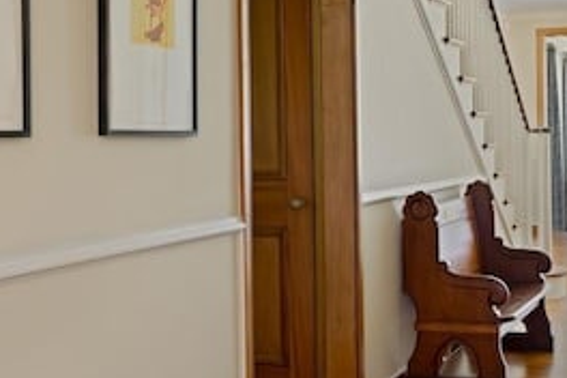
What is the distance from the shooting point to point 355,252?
12.3ft

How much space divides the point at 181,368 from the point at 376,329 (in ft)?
4.90

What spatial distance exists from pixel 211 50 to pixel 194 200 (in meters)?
0.43

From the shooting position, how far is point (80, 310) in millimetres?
2276

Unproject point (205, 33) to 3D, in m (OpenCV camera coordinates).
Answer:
(-0.21, -0.44, 2.74)

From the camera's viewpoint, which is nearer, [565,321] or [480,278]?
[480,278]

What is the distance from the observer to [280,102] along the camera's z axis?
3.95 m

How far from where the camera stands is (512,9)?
10.1m

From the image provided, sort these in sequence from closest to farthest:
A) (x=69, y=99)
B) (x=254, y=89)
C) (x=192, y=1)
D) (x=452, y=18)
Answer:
1. (x=69, y=99)
2. (x=192, y=1)
3. (x=254, y=89)
4. (x=452, y=18)

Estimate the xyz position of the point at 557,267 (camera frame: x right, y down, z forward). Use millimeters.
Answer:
(2220, 643, 7568)

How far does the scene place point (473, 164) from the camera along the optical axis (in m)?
5.29

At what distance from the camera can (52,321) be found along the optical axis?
7.18ft

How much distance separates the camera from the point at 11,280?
2.05 meters

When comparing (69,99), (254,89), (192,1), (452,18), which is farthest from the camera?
(452,18)

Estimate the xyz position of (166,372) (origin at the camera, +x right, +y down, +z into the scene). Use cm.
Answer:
(-30, 48, 260)

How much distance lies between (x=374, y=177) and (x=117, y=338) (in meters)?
1.78

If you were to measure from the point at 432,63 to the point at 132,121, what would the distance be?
2.53 meters

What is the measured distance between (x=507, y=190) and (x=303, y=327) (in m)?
3.02

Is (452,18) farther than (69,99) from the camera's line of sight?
Yes

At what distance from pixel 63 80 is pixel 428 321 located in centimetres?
247

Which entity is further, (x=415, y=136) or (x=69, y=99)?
(x=415, y=136)

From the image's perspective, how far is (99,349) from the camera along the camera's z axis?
235 centimetres

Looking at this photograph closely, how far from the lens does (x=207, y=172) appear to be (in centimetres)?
277
